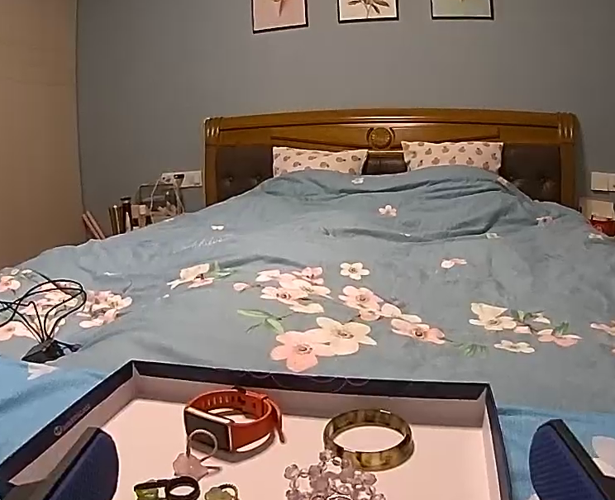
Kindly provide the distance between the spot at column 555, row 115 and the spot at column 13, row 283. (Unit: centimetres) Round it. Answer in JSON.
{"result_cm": 222}
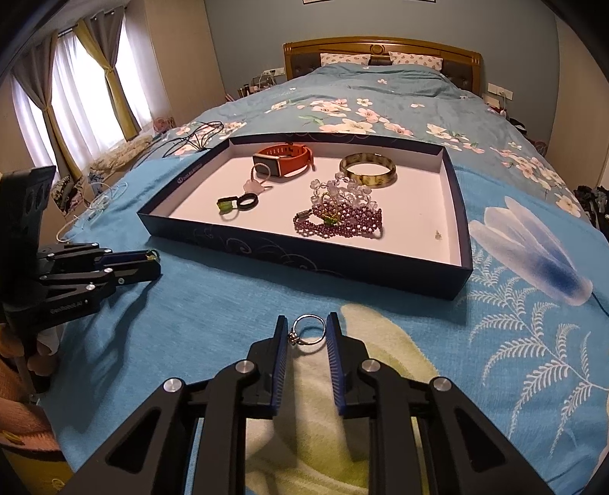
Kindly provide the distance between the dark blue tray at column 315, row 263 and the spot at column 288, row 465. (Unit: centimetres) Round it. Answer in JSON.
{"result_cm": 12}
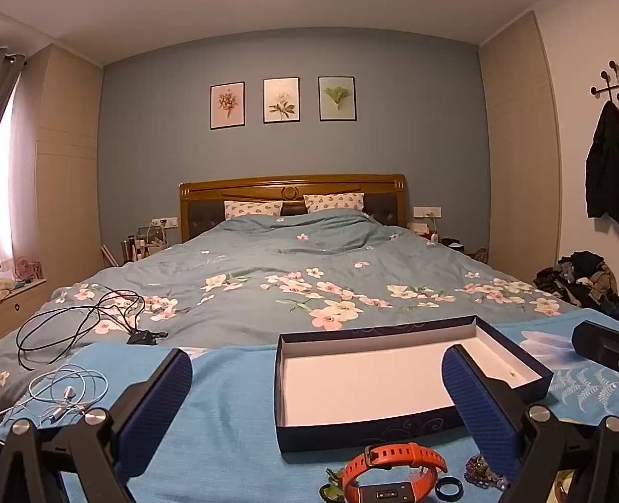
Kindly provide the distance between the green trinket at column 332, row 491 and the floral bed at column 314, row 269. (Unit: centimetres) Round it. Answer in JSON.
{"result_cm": 94}
